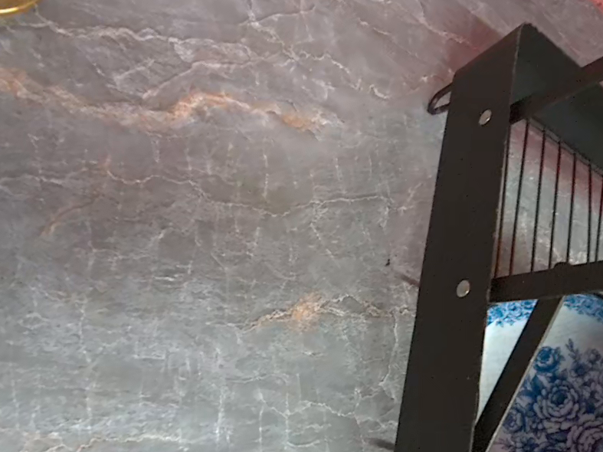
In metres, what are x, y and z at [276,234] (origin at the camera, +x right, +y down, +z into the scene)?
(-0.013, 0.006, 0.274)

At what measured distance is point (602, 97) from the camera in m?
0.330

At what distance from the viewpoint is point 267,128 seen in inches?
11.33

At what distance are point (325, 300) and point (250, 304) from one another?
0.044m

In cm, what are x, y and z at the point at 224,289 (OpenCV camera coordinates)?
(-3.7, 3.0, 25.3)

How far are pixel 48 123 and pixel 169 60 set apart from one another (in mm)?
66

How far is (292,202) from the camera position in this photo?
0.930ft

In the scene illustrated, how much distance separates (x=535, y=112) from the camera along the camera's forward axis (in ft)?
0.870

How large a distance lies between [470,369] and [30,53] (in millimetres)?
233

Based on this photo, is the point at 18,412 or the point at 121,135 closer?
the point at 18,412

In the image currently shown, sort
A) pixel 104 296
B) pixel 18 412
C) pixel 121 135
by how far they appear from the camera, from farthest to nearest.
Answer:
pixel 121 135
pixel 104 296
pixel 18 412

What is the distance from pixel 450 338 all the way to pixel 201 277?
123 mm

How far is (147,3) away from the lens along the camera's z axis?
10.67 inches

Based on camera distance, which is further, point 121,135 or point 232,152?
point 232,152

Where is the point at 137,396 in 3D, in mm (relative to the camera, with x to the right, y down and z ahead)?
(-71, 70, 222)

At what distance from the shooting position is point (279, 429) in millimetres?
248

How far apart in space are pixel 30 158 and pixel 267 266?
11.5 centimetres

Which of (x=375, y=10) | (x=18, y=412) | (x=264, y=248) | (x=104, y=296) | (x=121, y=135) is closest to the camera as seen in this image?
(x=18, y=412)

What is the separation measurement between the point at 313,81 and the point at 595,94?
0.179 meters

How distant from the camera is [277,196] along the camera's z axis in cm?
28.1

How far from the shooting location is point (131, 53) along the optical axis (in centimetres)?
26.1

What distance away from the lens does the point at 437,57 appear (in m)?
0.368

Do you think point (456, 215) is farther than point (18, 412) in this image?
Yes
